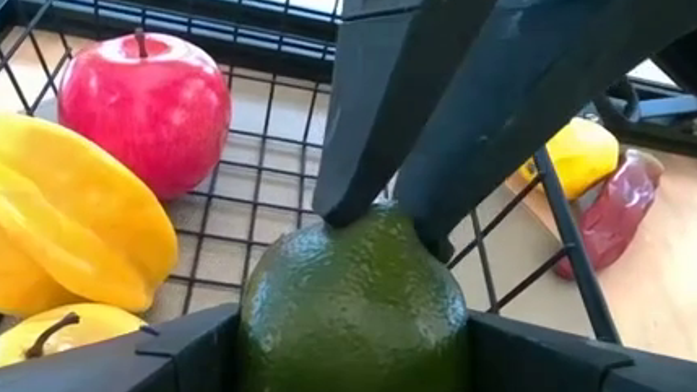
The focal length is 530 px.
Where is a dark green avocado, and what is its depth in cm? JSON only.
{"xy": [345, 334], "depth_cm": 8.8}
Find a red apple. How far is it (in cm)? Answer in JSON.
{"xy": [143, 98], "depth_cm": 22.6}
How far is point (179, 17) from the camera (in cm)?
38.0
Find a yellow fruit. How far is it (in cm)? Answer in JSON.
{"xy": [38, 210], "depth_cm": 17.8}
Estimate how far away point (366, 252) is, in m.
0.096
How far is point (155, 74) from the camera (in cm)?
23.0
